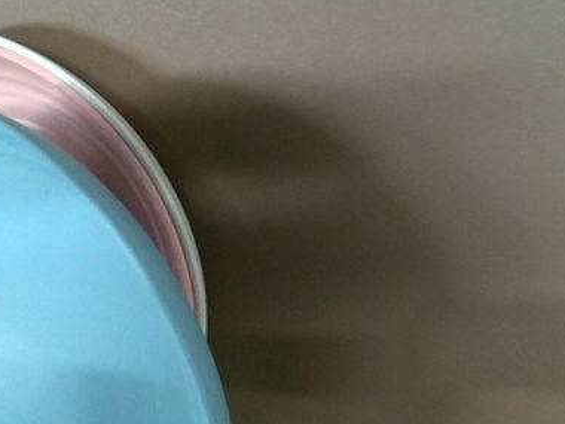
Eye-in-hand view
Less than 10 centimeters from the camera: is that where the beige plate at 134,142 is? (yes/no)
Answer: No.
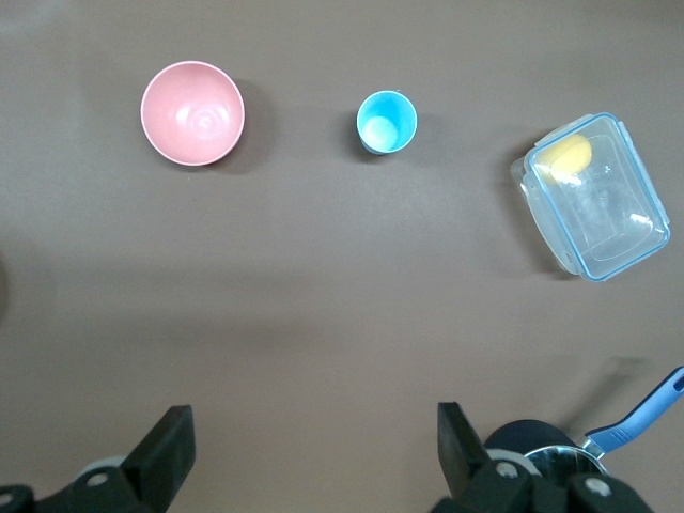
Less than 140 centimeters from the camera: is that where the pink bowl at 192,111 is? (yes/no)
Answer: Yes.
